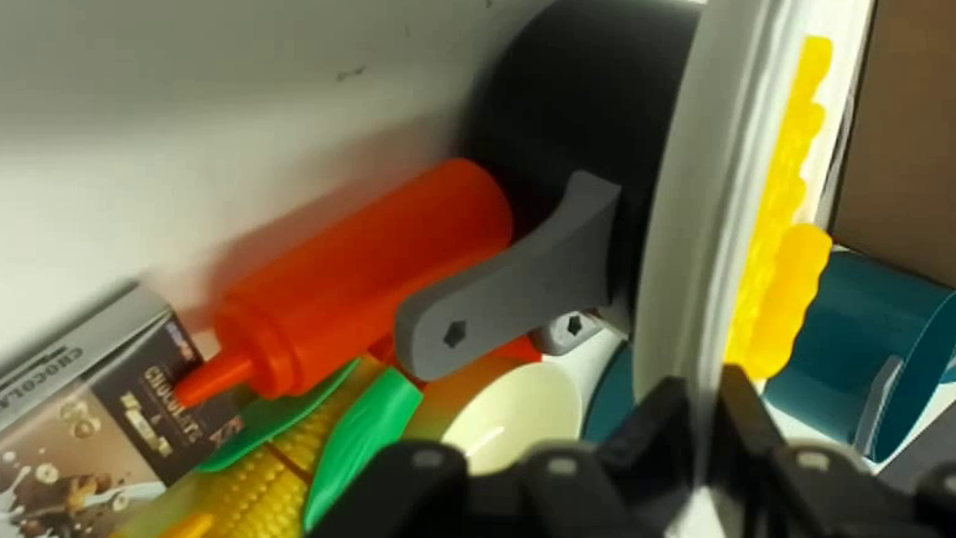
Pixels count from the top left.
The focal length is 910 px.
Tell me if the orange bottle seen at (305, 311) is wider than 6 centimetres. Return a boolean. false
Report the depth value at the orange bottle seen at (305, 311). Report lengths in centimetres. around 25.2 centimetres
